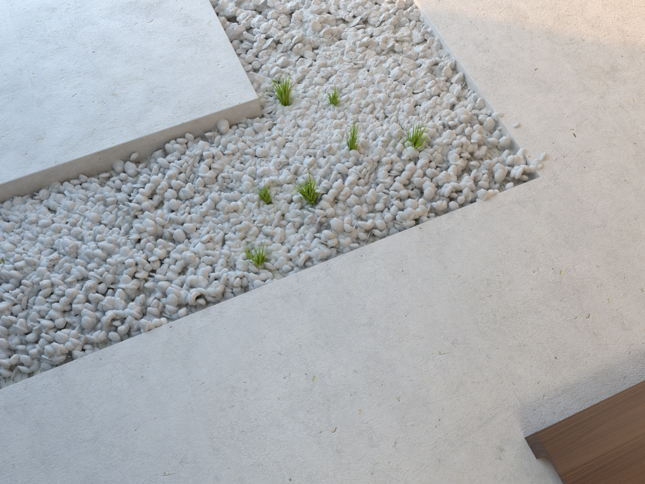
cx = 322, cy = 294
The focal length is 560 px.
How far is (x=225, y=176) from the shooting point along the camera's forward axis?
2.04 metres

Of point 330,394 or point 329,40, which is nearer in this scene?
point 330,394

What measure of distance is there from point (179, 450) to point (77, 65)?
5.05 ft

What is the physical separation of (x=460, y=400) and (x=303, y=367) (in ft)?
1.62

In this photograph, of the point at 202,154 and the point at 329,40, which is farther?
the point at 329,40

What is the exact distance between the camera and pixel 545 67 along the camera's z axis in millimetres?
2250

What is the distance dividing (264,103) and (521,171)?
1026mm

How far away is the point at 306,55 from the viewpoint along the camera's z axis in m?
2.30

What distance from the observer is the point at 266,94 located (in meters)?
2.23

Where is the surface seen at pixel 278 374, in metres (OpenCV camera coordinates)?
(-0.14, 0.25, 1.75)

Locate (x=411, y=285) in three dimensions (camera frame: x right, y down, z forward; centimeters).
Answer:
(30, -3, 187)

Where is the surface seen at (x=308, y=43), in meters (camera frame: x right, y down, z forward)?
(-0.06, -1.04, 2.31)

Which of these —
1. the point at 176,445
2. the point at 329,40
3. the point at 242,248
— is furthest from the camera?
the point at 329,40

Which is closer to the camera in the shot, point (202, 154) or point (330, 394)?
point (330, 394)

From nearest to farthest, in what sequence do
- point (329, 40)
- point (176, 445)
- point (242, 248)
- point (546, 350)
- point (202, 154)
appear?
point (176, 445)
point (546, 350)
point (242, 248)
point (202, 154)
point (329, 40)

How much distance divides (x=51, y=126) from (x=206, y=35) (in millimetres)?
701

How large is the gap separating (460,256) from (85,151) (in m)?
1.38

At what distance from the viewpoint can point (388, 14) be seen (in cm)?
238

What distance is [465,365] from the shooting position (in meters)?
1.76

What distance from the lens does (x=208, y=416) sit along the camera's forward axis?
5.56 feet

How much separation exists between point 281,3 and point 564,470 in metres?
2.14

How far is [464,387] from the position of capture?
1.73 m

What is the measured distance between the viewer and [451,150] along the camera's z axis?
6.91 feet
